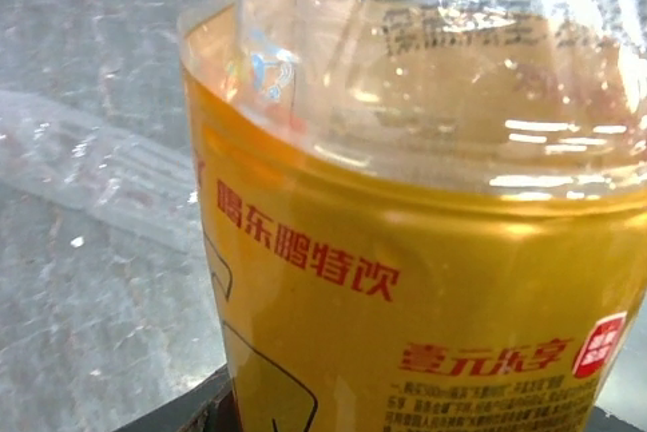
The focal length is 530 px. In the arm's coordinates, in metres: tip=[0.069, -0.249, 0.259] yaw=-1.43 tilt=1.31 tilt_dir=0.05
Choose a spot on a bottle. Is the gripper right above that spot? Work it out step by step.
Bottle: at (449, 158)
Where the gripper would land: (383, 359)
Error right in the picture ≈ -0.026 m (measured parallel to the ground, though from here the point appears right of the landing spot)
Error up in the picture ≈ -0.010 m (measured parallel to the ground, though from here the point appears above the landing spot)
Picture right, in the arm's axes = (cos(yaw), sin(yaw)) = (cos(-1.43), sin(-1.43)) = (0.140, -0.990)
Picture up, in the arm's axes = (-sin(yaw), cos(yaw)) = (0.990, 0.140)
Move = error right · picture right + error up · picture up = -0.026 · (0.140, -0.990) + (-0.010) · (0.990, 0.140) = (-0.014, 0.024) m
New position = tip + move = (0.069, -0.249) + (-0.014, 0.024) = (0.055, -0.225) m
Length of the move = √((-0.014)² + 0.024²) = 0.028 m
Lined up (within 0.02 m)? 0.028 ≥ 0.02, so no
